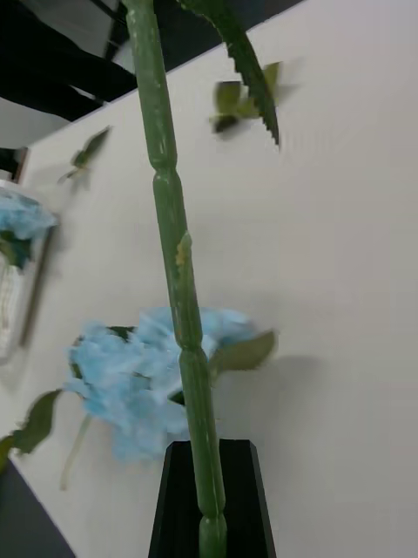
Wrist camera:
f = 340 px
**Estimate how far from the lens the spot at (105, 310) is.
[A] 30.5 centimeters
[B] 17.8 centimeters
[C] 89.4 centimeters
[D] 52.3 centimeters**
[D] 52.3 centimeters

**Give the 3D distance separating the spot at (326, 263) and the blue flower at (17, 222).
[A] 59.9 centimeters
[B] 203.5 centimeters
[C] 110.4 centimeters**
[A] 59.9 centimeters

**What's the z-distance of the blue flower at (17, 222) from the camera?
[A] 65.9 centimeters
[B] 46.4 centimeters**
[A] 65.9 centimeters

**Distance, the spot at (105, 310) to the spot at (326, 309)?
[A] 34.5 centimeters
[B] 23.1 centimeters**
[A] 34.5 centimeters

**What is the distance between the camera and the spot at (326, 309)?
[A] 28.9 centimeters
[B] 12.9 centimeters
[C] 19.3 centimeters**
[A] 28.9 centimeters

